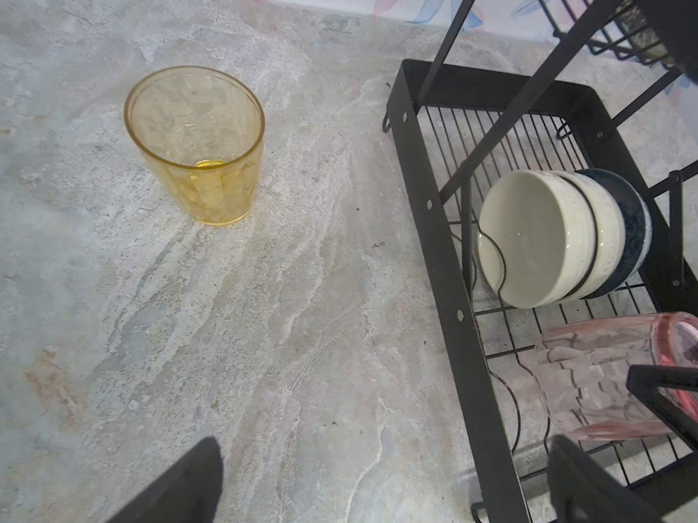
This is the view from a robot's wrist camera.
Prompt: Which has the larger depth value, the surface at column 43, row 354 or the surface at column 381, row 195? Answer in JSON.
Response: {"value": "surface at column 381, row 195"}

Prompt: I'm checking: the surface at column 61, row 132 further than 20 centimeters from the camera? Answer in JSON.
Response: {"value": true}

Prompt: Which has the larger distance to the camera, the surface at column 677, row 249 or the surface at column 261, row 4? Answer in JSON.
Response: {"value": "surface at column 261, row 4"}

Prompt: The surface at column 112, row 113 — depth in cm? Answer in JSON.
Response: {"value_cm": 32.8}

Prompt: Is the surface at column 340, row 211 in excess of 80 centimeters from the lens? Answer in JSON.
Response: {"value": false}

